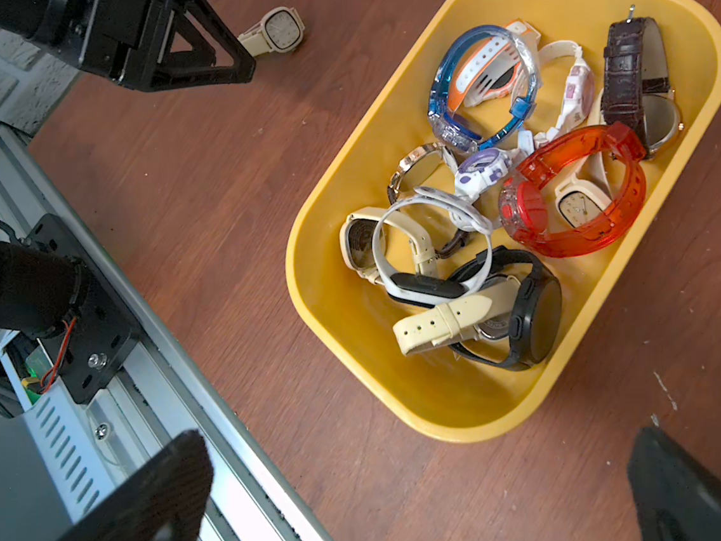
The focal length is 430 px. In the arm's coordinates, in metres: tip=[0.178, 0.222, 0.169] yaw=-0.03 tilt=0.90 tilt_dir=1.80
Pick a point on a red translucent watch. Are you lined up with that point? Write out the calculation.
Red translucent watch: at (520, 204)
Spot straight below the gripper: (497, 433)
Gap right in the picture ≈ 0.016 m
Gap up in the picture ≈ 0.107 m
Picture right, in the arm's axes = (cos(yaw), sin(yaw)) = (cos(-0.03), sin(-0.03)) = (1.000, -0.030)
Picture up, in the arm's axes = (-sin(yaw), cos(yaw)) = (0.030, 1.000)
Move = gap right × picture right + gap up × picture up = 0.016 × (1.000, -0.030) + 0.107 × (0.030, 1.000) = (0.019, 0.107) m
Goal = tip + move = (0.178, 0.222) + (0.019, 0.107) = (0.197, 0.329) m
Length of the move = √(0.019² + 0.107²) = 0.109 m
Lined up (within 0.02 m)? 0.109 ≥ 0.02, so no
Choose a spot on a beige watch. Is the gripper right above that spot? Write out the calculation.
Beige watch: at (275, 34)
Spot straight below the gripper: (497, 433)
Gap right in the picture ≈ -0.193 m
Gap up in the picture ≈ 0.300 m
Picture right, in the arm's axes = (cos(yaw), sin(yaw)) = (cos(-0.03), sin(-0.03)) = (1.000, -0.030)
Picture up, in the arm's axes = (-sin(yaw), cos(yaw)) = (0.030, 1.000)
Move = gap right × picture right + gap up × picture up = -0.193 × (1.000, -0.030) + 0.300 × (0.030, 1.000) = (-0.184, 0.306) m
Goal = tip + move = (0.178, 0.222) + (-0.184, 0.306) = (-0.006, 0.528) m
Length of the move = √((-0.184)² + 0.306²) = 0.357 m
Lined up (within 0.02 m)? 0.357 ≥ 0.02, so no
